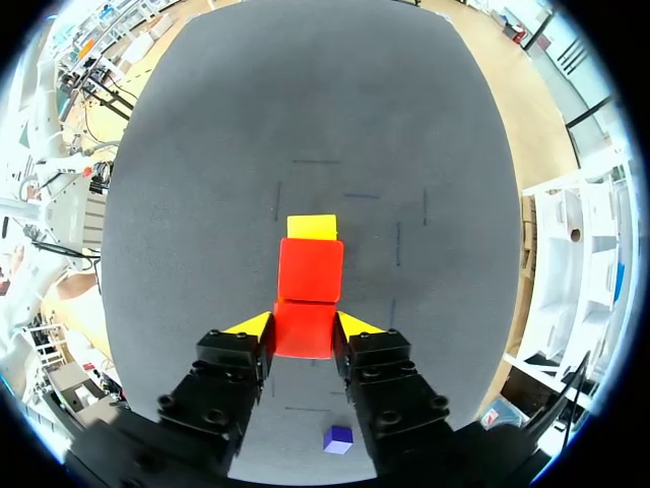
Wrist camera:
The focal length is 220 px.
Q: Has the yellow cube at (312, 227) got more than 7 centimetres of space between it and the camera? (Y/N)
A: Y
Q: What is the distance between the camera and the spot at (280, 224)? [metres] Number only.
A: 0.222
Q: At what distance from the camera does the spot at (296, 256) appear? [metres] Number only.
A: 0.094
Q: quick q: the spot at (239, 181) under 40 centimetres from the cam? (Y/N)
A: Y
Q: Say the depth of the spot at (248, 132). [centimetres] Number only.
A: 23.1
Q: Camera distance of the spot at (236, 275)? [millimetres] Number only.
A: 222
